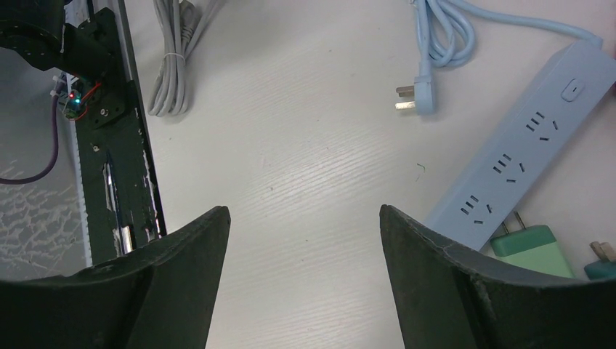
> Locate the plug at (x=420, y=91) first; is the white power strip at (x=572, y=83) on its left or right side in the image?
right
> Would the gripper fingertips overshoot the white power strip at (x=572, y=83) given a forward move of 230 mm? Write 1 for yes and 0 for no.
1
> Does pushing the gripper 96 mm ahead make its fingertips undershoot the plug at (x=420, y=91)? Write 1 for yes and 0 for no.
1
